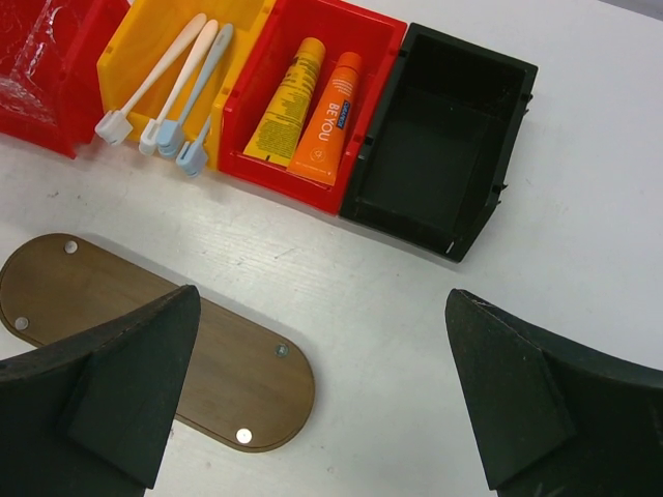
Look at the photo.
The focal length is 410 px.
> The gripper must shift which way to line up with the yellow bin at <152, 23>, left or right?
Looks like left.
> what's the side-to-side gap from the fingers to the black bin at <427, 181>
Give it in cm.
That's 10.2 centimeters to the right.
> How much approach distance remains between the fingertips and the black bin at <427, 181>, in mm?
About 235 millimeters.
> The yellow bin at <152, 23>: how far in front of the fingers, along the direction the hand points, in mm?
Estimated 330 millimeters.
